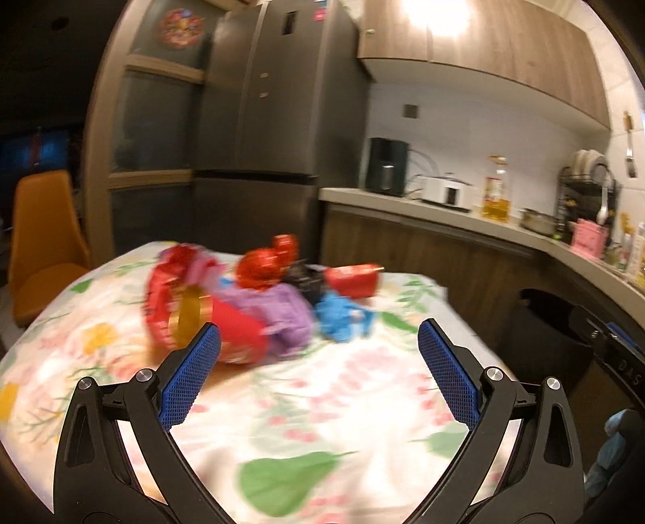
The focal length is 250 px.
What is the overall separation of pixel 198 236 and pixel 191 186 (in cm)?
30.6

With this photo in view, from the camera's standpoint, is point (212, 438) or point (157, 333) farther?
point (157, 333)

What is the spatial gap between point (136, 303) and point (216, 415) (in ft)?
0.77

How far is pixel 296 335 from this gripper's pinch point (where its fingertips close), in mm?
151

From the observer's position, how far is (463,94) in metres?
1.07

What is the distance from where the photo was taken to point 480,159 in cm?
115.1

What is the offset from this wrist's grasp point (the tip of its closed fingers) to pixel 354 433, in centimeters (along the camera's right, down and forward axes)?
(3.3, 12.7, 5.1)

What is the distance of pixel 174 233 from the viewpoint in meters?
1.24

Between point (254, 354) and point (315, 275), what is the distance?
163mm

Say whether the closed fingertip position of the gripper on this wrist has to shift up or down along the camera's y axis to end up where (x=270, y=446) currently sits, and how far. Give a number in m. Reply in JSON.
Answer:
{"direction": "down", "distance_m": 0.124}

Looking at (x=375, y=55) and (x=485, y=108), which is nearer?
(x=375, y=55)

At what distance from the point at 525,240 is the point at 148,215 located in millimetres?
1733

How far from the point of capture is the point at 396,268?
0.98 meters

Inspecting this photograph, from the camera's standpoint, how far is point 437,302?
474 millimetres

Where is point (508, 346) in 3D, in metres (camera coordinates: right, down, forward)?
(0.326, 0.154, 0.308)

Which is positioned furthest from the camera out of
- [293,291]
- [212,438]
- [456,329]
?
[456,329]

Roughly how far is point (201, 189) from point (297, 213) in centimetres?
60.7

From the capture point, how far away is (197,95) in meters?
1.08

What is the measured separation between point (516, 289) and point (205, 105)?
1.73 meters

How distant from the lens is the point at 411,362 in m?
0.27

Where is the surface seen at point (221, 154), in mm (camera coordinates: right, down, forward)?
(-474, -494, 1047)

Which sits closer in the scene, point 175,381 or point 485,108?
point 175,381

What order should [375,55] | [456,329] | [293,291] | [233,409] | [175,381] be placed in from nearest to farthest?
[175,381] → [233,409] → [293,291] → [456,329] → [375,55]

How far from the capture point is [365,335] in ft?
1.04

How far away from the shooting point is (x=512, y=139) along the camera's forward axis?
1016mm

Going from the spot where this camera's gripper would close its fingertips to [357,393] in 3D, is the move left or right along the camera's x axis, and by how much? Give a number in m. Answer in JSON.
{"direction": "right", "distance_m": 0.039}

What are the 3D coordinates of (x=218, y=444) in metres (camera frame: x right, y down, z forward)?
(-0.083, 0.154, 0.144)
